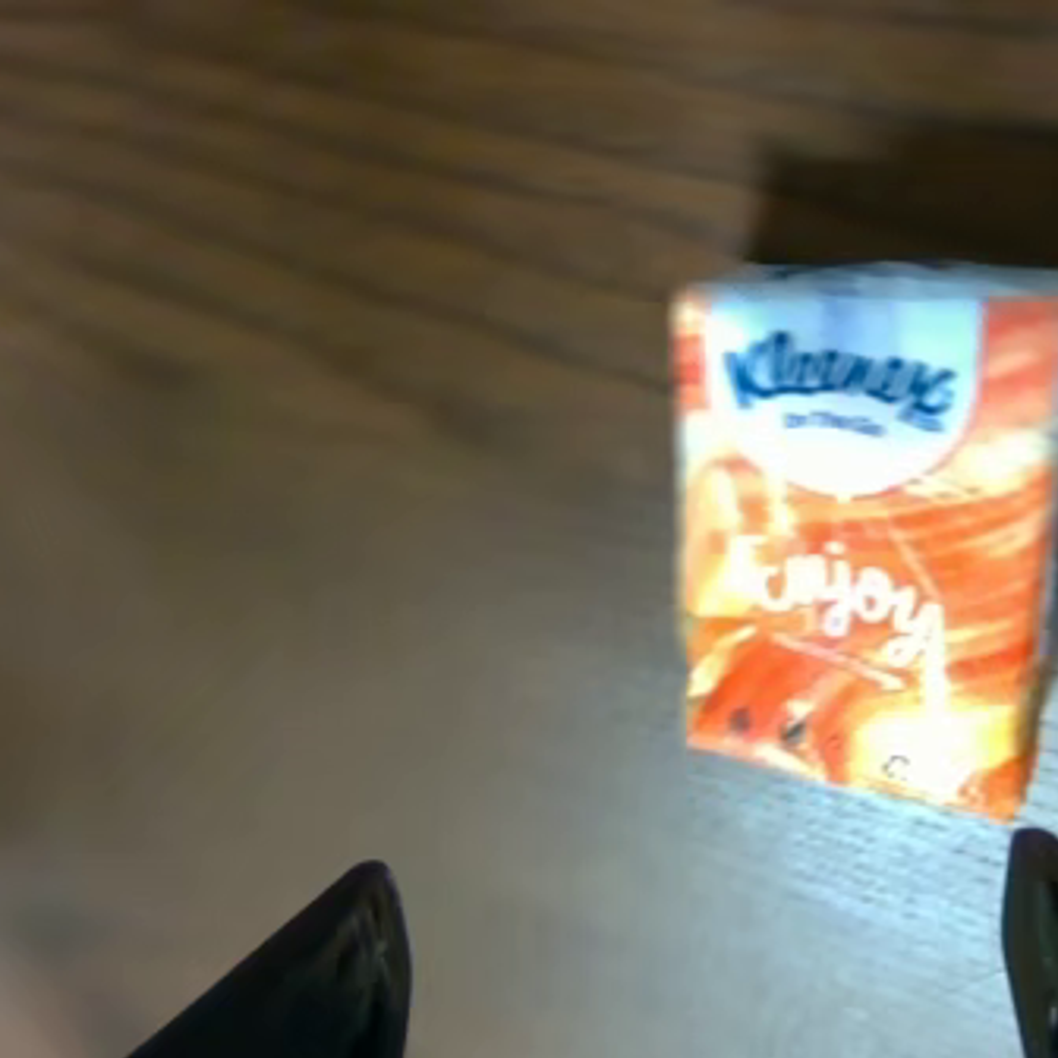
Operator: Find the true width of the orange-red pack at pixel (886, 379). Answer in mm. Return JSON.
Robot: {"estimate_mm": 51}
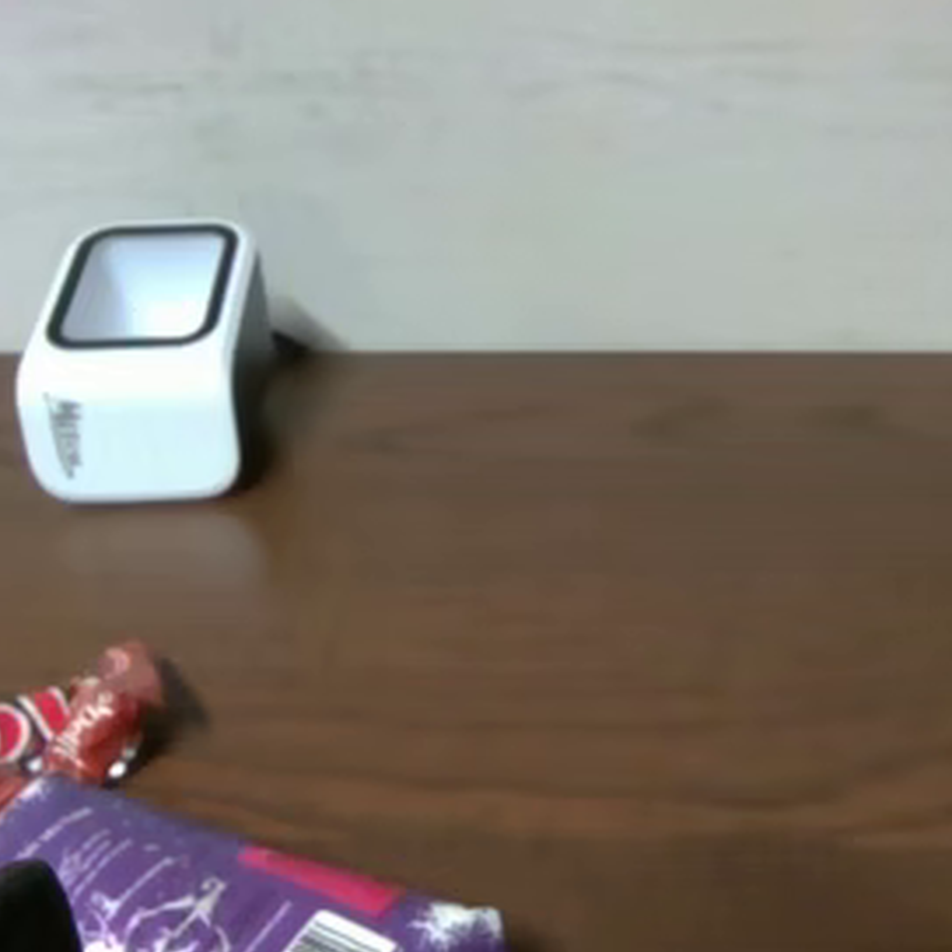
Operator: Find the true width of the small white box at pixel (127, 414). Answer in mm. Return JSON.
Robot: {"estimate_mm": 87}
